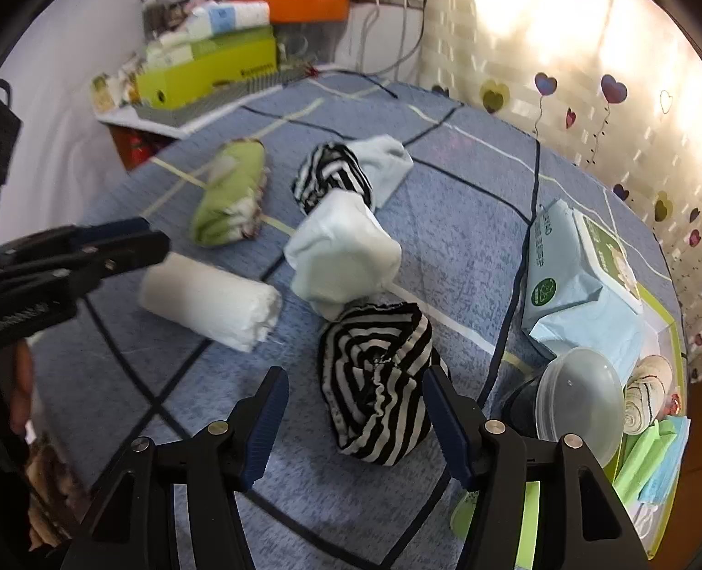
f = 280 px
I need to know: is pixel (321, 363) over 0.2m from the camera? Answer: nope
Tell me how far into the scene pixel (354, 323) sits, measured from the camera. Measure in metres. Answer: around 0.161m
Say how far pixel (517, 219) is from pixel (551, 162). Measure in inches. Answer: around 9.7in
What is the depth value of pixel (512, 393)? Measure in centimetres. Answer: around 15.1cm
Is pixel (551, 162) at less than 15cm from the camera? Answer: nope
